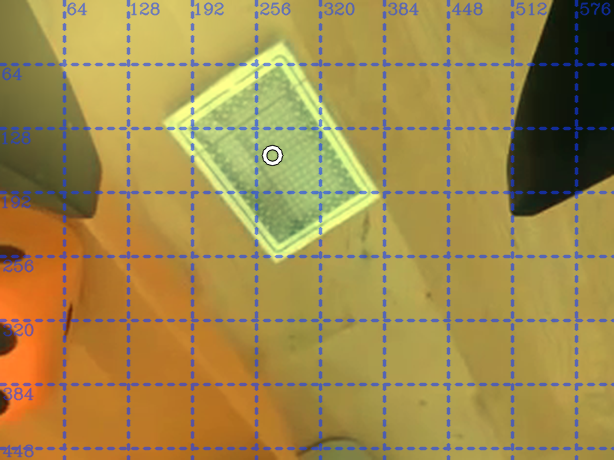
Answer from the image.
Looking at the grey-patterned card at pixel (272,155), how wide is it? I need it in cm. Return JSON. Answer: {"estimate_cm": 6.7}
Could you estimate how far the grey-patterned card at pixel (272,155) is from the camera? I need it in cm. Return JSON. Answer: {"estimate_cm": 30.2}
